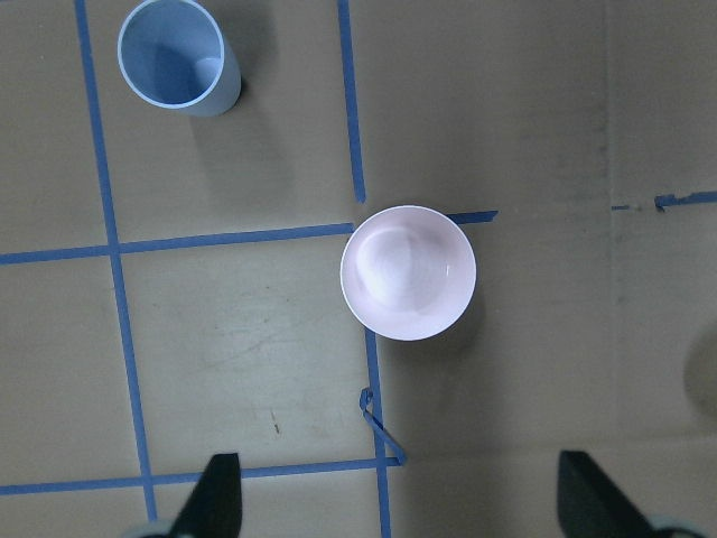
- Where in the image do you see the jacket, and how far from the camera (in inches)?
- I can't find the jacket in this picture.
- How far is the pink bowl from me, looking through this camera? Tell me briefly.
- The estimated depth of the pink bowl from the camera is 19.6 in.
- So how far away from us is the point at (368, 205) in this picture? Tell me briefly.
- Along the camera's viewing axis, the point at (368, 205) is 19.4 in out.
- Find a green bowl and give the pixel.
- I don't see a green bowl.
